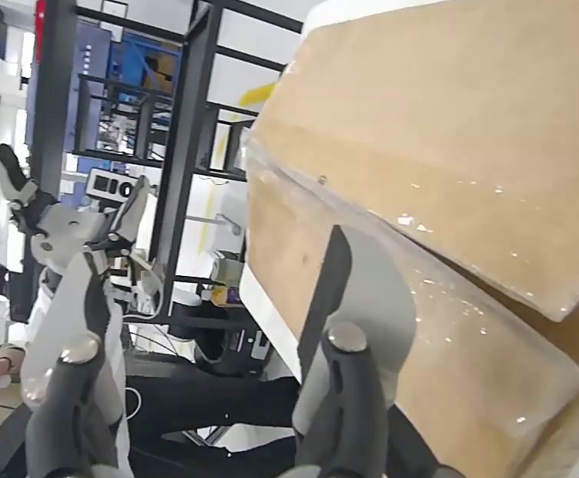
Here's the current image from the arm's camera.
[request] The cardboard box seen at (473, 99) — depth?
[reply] Approximately 18.2 centimetres.
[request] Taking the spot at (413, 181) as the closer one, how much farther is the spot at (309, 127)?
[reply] Approximately 9.8 centimetres.
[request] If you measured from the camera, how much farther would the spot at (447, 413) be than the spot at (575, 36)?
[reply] Approximately 2.7 centimetres.
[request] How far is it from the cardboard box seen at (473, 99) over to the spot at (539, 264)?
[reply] Approximately 8.5 centimetres.
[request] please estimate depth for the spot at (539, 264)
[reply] Approximately 13.6 centimetres.
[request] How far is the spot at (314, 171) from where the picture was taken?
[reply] Approximately 26.5 centimetres.
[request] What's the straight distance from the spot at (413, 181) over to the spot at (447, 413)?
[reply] Approximately 10.6 centimetres.
